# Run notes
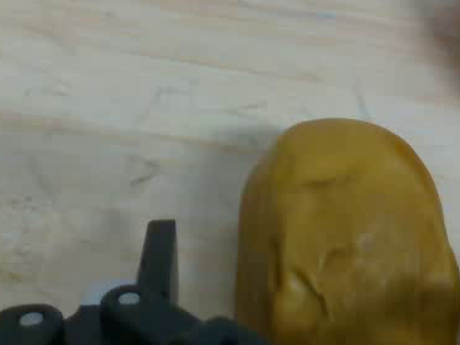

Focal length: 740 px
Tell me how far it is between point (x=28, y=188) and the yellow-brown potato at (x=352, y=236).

9.5 cm

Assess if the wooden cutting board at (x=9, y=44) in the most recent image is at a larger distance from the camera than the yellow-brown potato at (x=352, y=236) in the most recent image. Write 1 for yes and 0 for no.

1

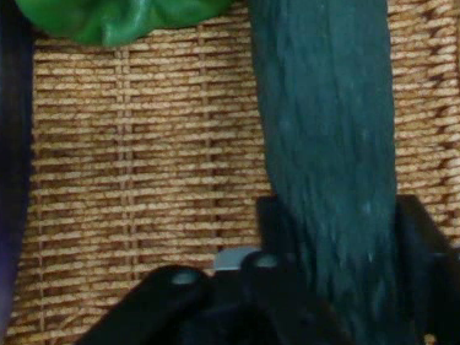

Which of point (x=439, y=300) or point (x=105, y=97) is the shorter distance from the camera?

point (x=439, y=300)

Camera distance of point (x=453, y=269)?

14.2 cm

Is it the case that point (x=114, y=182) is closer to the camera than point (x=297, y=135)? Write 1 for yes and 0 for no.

0

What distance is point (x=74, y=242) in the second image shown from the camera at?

25.5 cm

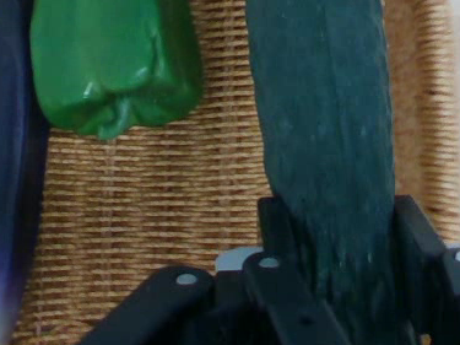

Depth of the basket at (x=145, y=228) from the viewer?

35.4 cm

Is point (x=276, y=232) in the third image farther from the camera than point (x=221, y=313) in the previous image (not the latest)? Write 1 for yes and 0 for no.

1

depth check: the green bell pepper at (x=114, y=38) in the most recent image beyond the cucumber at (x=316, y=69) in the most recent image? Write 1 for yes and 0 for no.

1

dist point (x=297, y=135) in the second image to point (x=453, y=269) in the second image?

5.3 cm

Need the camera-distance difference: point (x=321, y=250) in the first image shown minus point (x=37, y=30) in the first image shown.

-5.5 cm

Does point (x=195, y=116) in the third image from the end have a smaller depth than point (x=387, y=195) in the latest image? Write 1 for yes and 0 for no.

0

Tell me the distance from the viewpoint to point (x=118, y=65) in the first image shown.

22.1 cm

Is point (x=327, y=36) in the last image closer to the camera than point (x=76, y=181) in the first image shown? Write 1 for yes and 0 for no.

1

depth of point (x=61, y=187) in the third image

36.5 cm

